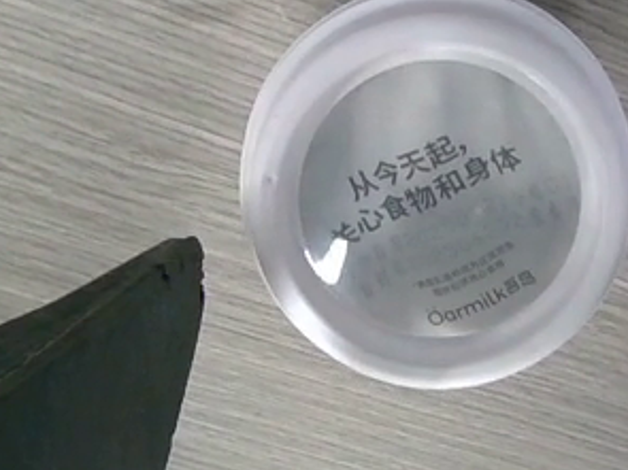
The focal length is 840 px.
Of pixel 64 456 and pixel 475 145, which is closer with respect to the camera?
pixel 64 456

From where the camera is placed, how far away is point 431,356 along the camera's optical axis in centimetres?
15.0

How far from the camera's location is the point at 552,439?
0.864 ft

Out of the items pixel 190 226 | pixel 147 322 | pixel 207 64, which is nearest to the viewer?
pixel 147 322

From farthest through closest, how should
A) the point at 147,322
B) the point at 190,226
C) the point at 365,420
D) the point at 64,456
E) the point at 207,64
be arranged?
1. the point at 365,420
2. the point at 190,226
3. the point at 207,64
4. the point at 147,322
5. the point at 64,456

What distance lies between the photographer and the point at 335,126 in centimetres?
13.8

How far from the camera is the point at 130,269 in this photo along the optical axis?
0.134 metres

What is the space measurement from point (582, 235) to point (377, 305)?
0.038 meters

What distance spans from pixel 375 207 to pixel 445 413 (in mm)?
137

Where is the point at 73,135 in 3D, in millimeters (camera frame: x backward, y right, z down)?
(-233, -63, -27)

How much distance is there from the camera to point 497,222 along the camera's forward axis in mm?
144

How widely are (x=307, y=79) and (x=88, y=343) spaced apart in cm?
5.5

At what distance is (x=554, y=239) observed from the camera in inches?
5.63

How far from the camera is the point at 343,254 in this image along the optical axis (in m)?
0.147

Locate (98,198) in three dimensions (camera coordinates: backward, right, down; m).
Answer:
(-0.242, -0.059, -0.011)

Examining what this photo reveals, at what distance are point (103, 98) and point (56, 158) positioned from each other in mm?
24

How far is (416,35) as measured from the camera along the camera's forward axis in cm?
13.1

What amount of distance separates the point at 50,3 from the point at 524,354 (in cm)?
14.6

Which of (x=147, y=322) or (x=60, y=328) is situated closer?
(x=60, y=328)

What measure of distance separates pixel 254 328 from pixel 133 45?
0.090m

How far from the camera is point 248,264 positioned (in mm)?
246

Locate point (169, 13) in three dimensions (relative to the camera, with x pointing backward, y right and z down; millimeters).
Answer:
(-211, -36, -56)

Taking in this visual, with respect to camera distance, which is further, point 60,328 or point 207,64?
point 207,64
